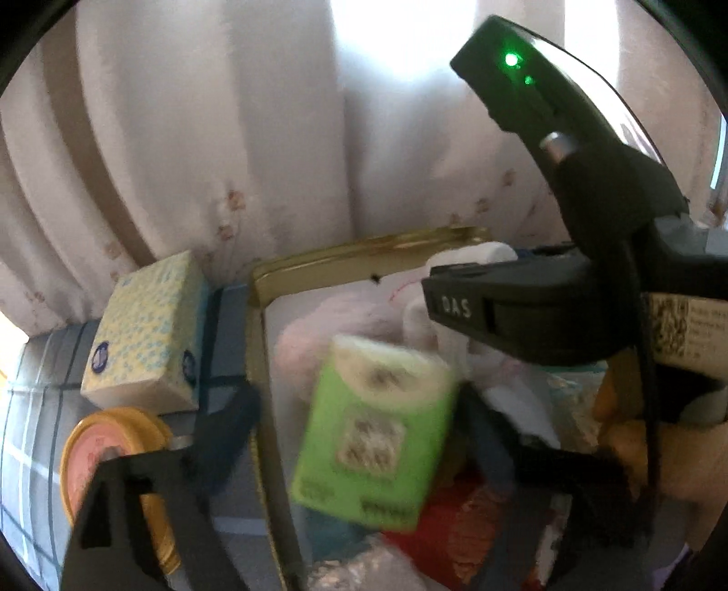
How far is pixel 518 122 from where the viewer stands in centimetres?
4.7

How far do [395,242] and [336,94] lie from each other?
5.12 inches

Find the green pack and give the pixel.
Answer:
(373, 431)

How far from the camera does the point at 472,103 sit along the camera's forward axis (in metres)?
0.156

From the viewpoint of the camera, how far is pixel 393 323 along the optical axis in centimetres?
13.9

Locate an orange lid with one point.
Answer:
[85,453]

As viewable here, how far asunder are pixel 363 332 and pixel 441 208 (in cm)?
16.3

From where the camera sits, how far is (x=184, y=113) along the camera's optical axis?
0.126 m

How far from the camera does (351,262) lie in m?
0.221

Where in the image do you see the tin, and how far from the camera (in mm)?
(364,254), 221 mm

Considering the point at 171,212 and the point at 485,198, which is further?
the point at 485,198

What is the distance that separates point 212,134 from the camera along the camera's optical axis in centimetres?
14.5

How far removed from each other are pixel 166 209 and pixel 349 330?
0.620 ft

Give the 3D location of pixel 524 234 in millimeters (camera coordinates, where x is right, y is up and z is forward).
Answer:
(191, 87, 267)

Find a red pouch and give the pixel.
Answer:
(460,522)

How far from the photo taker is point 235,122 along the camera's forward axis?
14.1 cm

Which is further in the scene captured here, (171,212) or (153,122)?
(171,212)

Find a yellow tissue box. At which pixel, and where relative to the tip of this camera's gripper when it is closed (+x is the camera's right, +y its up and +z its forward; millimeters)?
(145,331), offset (-147, 20, 23)

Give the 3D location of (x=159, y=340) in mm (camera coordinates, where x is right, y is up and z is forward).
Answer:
(-132, -20, 152)

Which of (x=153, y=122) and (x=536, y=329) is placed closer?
(x=536, y=329)

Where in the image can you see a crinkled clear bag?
(364, 568)

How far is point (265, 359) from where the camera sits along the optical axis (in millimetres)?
179

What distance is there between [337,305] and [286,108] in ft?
0.437
